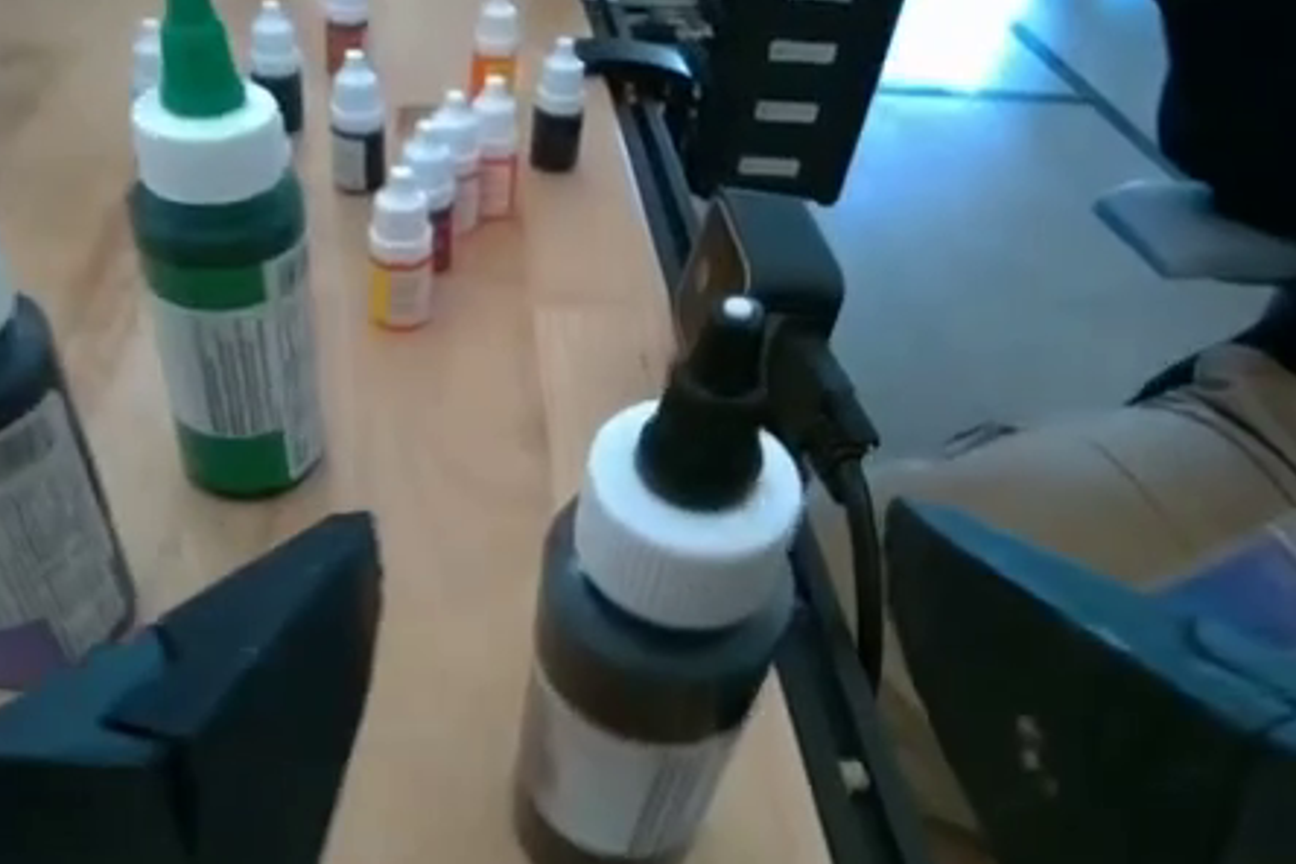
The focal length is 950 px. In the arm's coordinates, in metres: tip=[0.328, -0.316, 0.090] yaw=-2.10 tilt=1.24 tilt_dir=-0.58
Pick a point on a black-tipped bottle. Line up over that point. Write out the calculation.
Black-tipped bottle: at (664, 591)
Spot straight below the gripper: (606, 594)
Gap right in the picture ≈ 0.006 m
Gap up in the picture ≈ -0.002 m
Picture right, in the arm's axes = (cos(yaw), sin(yaw)) = (cos(-2.10), sin(-2.10)) = (-0.505, -0.863)
Picture up, in the arm's axes = (-sin(yaw), cos(yaw)) = (0.863, -0.505)
Move = gap right × picture right + gap up × picture up = 0.006 × (-0.505, -0.863) + (-0.002) × (0.863, -0.505) = (-0.005, -0.004) m
New position = tip + move = (0.328, -0.316) + (-0.005, -0.004) = (0.323, -0.320) m
Distance to move = √((-0.005)² + (-0.004)²) = 0.006 m
Lined up to begin with (within 0.02 m)? 0.006 < 0.02, so yes
